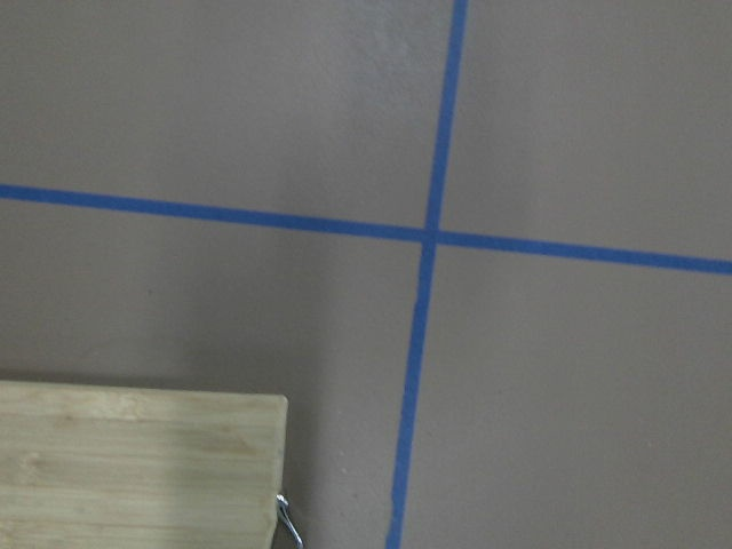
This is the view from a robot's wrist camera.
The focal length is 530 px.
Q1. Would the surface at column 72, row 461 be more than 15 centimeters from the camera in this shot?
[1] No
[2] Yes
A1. 2

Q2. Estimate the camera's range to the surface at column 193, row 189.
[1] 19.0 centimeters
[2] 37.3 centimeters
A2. 2

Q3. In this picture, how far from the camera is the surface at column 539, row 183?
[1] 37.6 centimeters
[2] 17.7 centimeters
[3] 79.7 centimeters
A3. 1

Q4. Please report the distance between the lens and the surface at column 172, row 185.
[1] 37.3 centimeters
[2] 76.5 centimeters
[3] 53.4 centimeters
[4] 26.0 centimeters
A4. 1

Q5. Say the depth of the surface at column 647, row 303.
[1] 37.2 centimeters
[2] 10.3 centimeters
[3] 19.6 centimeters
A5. 1

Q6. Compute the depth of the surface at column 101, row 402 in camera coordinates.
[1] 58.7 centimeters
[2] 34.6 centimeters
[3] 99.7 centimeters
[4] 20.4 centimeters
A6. 2

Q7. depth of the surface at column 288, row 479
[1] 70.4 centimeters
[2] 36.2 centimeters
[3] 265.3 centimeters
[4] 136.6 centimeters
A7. 2

